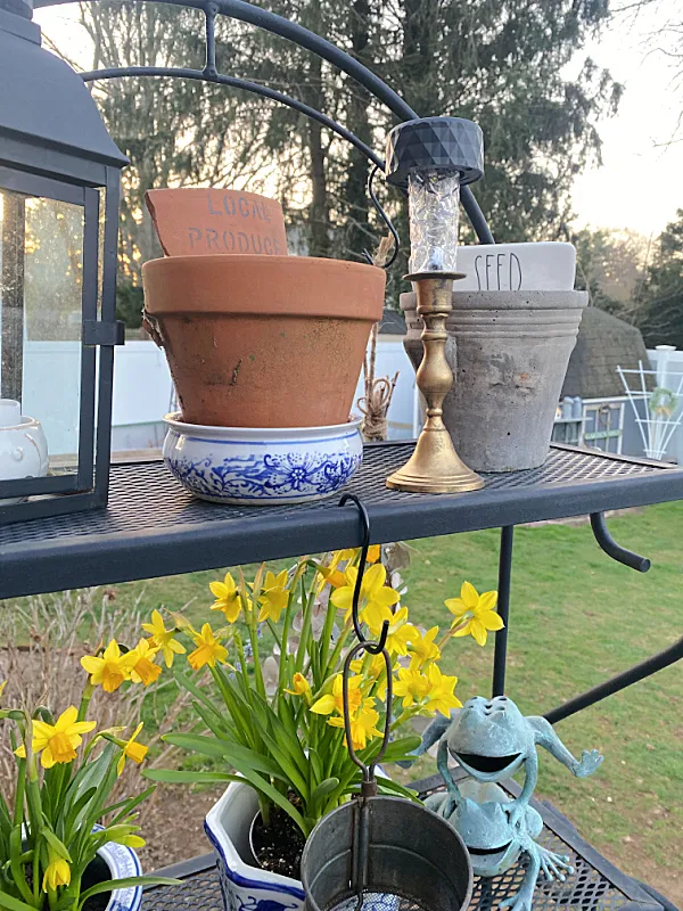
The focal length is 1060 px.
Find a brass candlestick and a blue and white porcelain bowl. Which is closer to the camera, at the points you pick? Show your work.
Brass candlestick: pixel (435, 388), depth: about 78.8 cm
Blue and white porcelain bowl: pixel (262, 460), depth: about 69.9 cm
Compare the depths: 69.9 < 78.8
Answer: blue and white porcelain bowl
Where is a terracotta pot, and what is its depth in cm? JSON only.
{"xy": [263, 336], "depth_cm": 69.6}
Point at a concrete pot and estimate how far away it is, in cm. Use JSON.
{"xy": [503, 372], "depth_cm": 83.3}
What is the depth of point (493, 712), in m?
0.981
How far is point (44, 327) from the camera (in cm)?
67.5
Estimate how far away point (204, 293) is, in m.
0.686
